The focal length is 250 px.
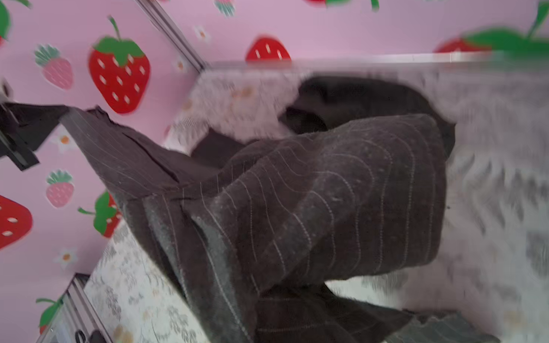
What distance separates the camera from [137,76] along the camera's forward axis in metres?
0.68

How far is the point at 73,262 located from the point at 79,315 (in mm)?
146

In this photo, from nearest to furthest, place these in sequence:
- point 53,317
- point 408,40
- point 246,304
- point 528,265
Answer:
point 246,304
point 528,265
point 408,40
point 53,317

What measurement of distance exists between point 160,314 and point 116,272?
0.20m

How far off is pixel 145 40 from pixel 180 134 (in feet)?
0.87

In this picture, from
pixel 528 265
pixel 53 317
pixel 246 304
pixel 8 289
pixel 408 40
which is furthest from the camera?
pixel 53 317

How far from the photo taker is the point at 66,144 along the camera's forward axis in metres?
0.57

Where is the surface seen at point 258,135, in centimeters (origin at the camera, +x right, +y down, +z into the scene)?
(-4.1, -7.5, 57.0)

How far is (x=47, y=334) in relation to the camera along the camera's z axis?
59.8 centimetres

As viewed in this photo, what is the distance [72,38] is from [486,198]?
83.3 centimetres

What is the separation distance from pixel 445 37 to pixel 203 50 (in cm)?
60.2

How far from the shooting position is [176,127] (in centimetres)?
72.6

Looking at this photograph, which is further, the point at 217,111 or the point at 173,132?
the point at 173,132

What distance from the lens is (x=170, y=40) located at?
0.74 metres

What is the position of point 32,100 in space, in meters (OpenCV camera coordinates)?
(-0.552, -0.154, 0.501)

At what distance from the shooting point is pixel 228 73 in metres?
0.72

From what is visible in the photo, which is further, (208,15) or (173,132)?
(173,132)

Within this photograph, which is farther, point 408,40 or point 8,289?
point 8,289

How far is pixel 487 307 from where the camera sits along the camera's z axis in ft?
1.02

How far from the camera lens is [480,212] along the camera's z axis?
35.1 centimetres

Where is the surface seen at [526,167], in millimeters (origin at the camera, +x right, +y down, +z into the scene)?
(301, -3, 354)

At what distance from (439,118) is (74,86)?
0.76 m

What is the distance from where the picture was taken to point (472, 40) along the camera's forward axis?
0.44 metres
